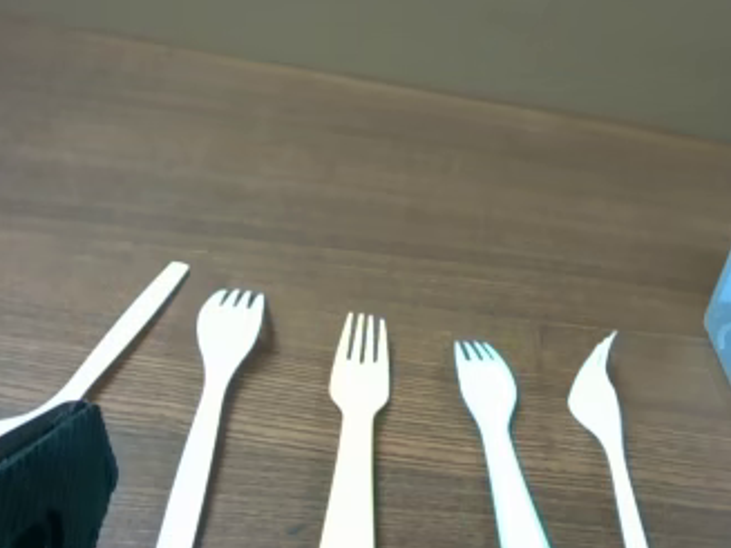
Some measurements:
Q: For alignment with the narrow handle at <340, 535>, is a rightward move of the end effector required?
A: No
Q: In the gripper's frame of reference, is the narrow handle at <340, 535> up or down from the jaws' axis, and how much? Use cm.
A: Move 15.7 centimeters down.
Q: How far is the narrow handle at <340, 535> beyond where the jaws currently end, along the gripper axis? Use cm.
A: The narrow handle at <340, 535>: 10.6 centimeters.
